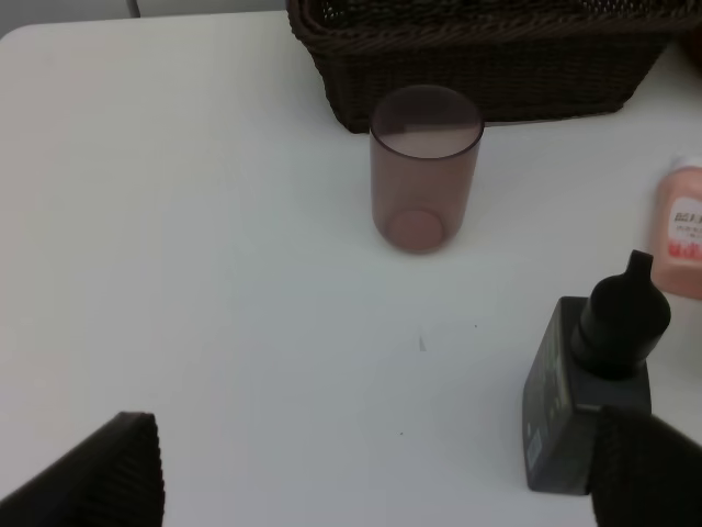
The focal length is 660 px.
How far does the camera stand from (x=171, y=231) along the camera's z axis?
0.46 m

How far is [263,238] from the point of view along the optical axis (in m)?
0.45

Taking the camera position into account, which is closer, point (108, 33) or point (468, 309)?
point (468, 309)

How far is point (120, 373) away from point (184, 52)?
326 mm

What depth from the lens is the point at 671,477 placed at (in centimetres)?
9.0

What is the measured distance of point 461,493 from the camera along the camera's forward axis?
340 mm

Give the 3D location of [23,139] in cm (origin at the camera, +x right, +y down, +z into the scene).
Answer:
(-25.8, -9.8, 51.9)

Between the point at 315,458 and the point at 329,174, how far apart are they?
220 millimetres

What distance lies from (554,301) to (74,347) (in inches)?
11.52

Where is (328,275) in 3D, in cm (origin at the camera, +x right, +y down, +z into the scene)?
(-1.9, 0.5, 43.1)

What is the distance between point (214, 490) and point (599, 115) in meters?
0.40

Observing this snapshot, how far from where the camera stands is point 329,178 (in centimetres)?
48.9

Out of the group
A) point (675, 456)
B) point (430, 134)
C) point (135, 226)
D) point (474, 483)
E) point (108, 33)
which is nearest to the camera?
point (675, 456)

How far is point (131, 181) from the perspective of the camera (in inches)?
19.23

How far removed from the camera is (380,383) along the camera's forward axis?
380 millimetres

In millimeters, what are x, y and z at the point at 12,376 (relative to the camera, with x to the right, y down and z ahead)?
(-198, 62, 386)

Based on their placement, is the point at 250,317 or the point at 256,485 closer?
the point at 256,485

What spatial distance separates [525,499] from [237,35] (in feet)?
1.53

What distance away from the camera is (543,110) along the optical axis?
0.52 m

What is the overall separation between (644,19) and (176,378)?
0.37 meters

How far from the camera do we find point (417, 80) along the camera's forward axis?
1.553 feet

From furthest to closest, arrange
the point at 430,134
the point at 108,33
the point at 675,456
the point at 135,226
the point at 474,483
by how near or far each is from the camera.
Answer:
the point at 108,33 > the point at 135,226 > the point at 430,134 > the point at 474,483 > the point at 675,456

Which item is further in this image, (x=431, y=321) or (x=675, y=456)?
(x=431, y=321)
